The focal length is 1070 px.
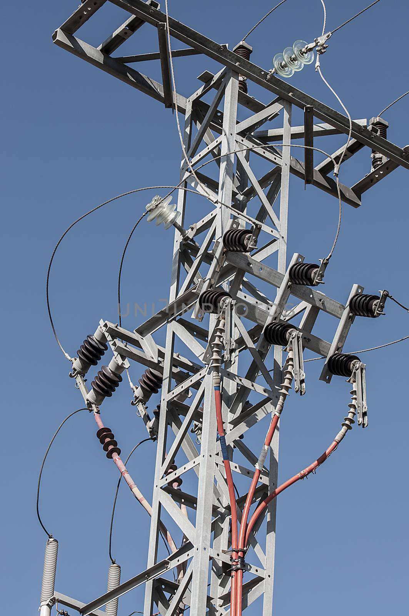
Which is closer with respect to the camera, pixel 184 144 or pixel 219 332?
pixel 219 332

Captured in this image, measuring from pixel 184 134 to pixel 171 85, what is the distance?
53 cm

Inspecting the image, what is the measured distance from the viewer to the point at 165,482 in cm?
948

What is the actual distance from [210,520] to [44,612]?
69.6 inches

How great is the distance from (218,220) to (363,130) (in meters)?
2.31

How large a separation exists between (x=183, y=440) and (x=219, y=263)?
64.8 inches

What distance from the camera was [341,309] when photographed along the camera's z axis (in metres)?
10.0

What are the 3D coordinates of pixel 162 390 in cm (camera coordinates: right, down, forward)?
(-40, 78, 1012)

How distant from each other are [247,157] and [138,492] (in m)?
3.57

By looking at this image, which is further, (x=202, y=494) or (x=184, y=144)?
(x=184, y=144)

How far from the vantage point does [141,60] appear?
11.0m

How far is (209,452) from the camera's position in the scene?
353 inches

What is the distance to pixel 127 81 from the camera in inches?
434

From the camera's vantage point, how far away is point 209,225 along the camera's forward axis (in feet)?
34.2

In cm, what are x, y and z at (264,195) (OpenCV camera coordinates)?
(59, -111, 1052)

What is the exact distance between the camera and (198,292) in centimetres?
975

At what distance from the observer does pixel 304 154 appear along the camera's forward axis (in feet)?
36.8

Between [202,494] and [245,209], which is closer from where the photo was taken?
[202,494]

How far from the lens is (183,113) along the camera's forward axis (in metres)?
11.3

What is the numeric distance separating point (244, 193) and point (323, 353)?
2.04 metres

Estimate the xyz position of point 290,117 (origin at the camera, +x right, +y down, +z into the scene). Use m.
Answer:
(0.89, -1.96, 11.00)
